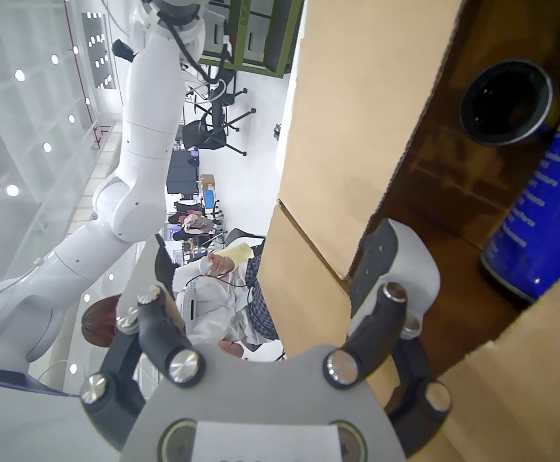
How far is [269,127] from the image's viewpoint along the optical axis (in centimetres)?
208.1

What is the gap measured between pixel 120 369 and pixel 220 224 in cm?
434.6

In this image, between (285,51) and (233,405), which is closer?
(233,405)

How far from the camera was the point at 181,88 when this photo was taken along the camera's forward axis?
1.080ft

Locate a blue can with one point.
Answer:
(525,228)

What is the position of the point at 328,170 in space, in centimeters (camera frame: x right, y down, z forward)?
(4.0, -3.5, 14.2)

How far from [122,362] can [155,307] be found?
2.0 cm

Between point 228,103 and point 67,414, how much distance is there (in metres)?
2.858

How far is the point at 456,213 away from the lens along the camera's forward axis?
0.190m

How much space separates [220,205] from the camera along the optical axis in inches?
171.75

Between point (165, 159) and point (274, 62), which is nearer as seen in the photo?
point (165, 159)

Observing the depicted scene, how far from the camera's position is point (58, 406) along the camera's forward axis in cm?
24.2

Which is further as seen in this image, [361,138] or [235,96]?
[235,96]

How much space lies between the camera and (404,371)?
0.226 feet

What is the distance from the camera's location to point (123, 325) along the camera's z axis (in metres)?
0.074

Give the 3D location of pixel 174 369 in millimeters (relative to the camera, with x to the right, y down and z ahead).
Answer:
(-26, 40, 54)

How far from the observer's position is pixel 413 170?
226 millimetres

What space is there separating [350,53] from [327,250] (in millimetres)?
124
